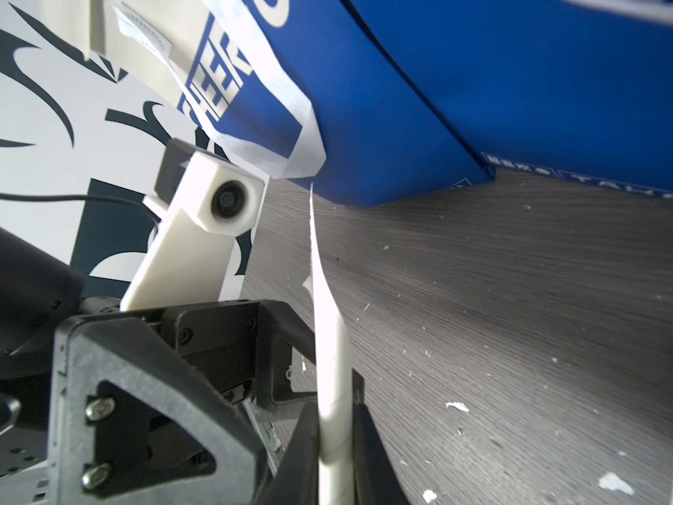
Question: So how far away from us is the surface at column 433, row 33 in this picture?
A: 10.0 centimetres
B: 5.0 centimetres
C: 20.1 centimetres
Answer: A

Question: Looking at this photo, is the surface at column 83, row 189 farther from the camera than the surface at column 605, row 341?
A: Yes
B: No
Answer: A

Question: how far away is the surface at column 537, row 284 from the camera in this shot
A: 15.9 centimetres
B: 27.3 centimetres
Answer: A

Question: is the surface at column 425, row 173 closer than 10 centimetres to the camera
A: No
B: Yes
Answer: A

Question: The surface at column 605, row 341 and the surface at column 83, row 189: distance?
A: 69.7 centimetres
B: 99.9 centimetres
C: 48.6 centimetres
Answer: A

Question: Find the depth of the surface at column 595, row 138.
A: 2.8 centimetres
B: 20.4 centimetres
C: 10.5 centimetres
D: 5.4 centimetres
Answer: C

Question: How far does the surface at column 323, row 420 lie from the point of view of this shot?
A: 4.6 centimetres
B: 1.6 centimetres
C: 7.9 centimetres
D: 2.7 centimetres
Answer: C

